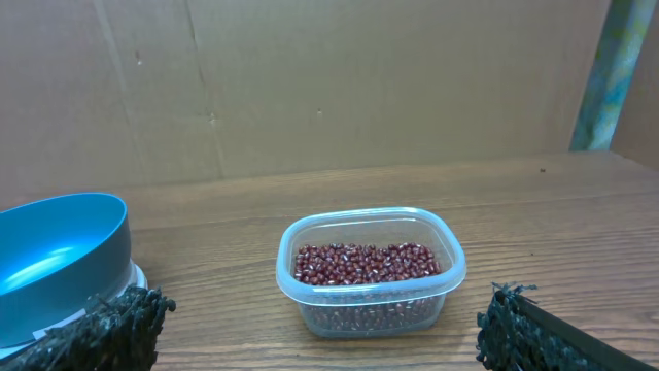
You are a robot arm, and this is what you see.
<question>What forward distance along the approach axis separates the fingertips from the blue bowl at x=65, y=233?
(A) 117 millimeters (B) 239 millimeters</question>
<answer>(B) 239 millimeters</answer>
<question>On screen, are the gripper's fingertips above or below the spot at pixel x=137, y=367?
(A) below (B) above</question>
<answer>(B) above</answer>
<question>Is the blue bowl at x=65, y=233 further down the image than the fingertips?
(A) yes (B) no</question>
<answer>(B) no</answer>
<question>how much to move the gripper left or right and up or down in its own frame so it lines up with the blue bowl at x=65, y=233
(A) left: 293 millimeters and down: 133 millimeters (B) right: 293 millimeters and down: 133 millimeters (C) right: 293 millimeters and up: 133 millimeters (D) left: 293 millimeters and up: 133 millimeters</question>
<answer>(A) left: 293 millimeters and down: 133 millimeters</answer>
